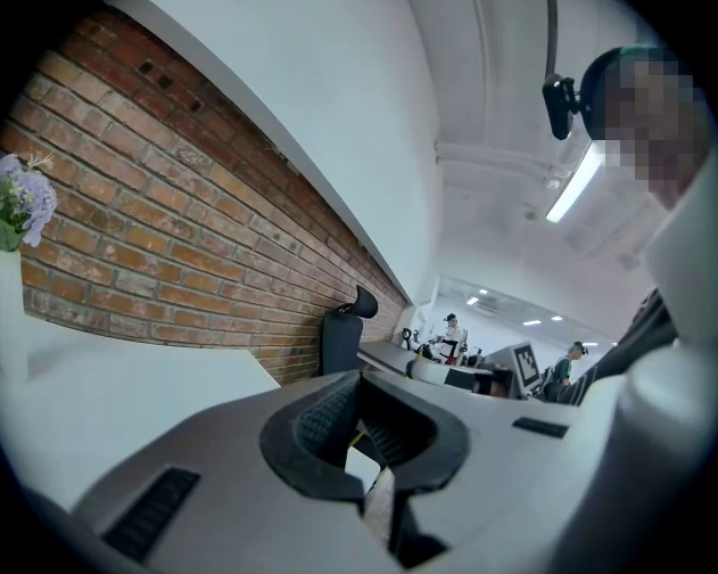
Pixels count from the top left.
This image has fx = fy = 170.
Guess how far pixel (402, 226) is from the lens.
About 122.5 centimetres.
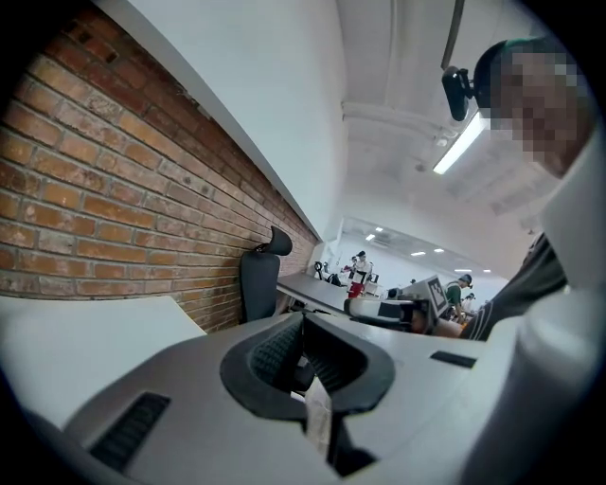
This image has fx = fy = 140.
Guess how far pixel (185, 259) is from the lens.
About 48.8 centimetres.
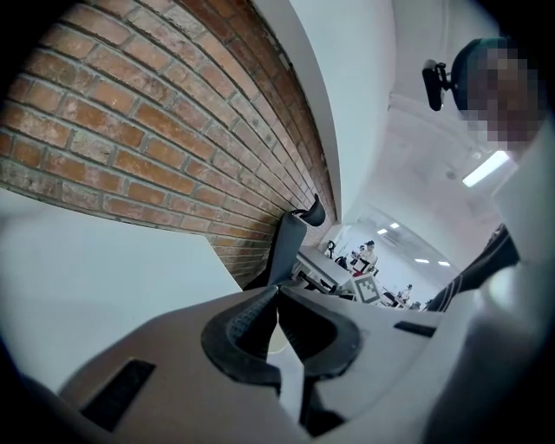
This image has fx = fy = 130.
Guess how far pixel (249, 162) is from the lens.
About 45.8 centimetres.
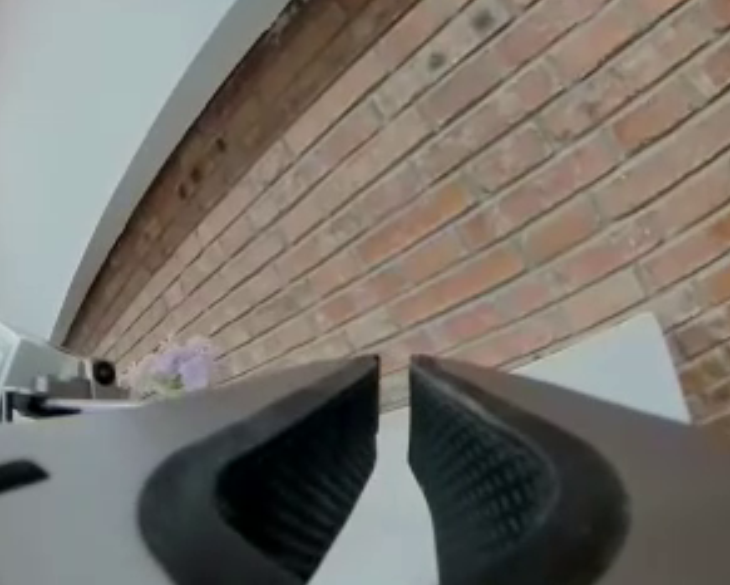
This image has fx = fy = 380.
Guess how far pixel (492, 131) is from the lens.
About 45.8 centimetres.
